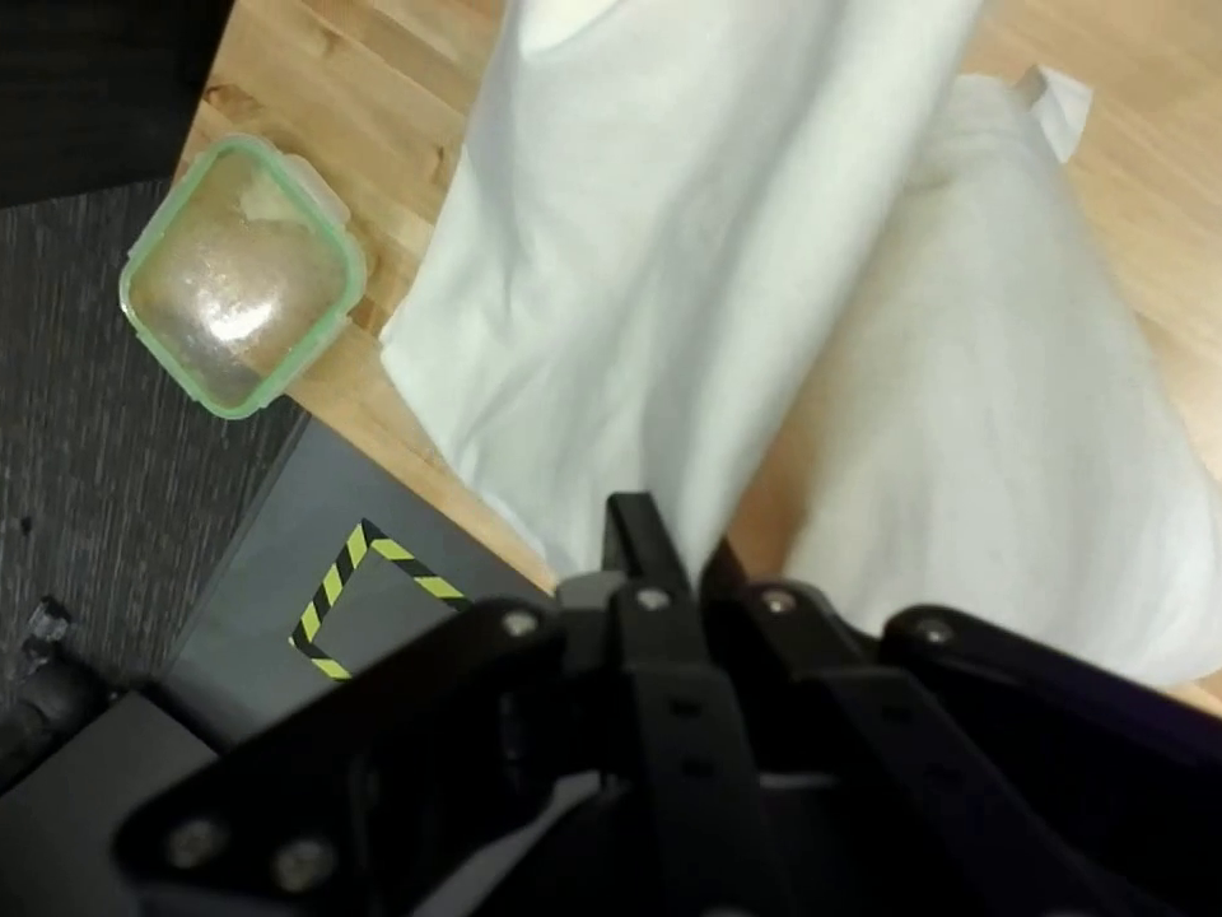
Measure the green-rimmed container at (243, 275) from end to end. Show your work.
Physical size ~ 16.1 cm
Edges: (167, 196), (322, 352)
Apparent size = sqrt((322 - 167)**2 + (352 - 196)**2) = 220 px
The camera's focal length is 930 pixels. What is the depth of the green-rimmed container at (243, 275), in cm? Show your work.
Distance = focal length * physical size / apparent size = 930 * 16.1 / 220 = 68.1 cm
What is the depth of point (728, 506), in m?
0.152
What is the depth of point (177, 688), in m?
2.600
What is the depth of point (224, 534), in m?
2.320
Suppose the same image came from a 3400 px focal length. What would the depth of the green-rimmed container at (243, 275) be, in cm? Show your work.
Distance = focal length * physical size / apparent size = 3400 * 16.1 / 220 = 248.8 cm
